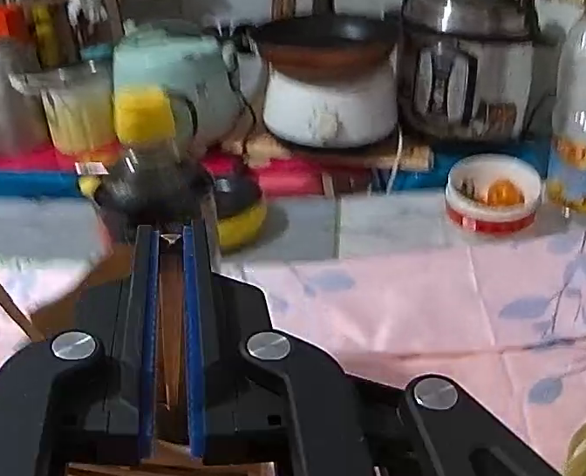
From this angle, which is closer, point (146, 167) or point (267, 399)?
point (267, 399)

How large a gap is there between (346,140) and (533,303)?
41.9 centimetres

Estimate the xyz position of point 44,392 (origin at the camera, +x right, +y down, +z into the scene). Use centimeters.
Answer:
(-3.3, 2.3, 6.8)

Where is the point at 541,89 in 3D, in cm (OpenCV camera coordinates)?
(43.3, -22.0, 82.1)

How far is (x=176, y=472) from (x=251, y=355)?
0.222 metres

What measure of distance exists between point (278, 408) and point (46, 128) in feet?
3.331

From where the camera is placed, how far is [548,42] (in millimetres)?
773

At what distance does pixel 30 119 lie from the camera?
3.001 ft

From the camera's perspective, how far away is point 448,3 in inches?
30.81

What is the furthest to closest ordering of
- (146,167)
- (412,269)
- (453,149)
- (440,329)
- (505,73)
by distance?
1. (453,149)
2. (505,73)
3. (412,269)
4. (440,329)
5. (146,167)

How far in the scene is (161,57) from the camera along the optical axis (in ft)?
2.650

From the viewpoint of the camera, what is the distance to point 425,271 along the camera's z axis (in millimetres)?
552

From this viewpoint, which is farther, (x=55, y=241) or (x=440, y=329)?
(x=55, y=241)

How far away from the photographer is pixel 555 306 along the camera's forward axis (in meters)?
0.491

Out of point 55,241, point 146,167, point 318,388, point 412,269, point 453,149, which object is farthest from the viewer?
point 453,149

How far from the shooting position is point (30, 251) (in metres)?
0.654

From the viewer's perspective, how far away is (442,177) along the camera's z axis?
0.829m

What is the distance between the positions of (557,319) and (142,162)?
411 millimetres

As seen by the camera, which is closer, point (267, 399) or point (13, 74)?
point (267, 399)

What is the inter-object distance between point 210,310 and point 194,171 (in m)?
0.223

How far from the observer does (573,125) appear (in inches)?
23.07

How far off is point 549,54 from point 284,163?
48.6 cm

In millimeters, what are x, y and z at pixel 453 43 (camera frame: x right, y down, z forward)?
(256, -279, 757)
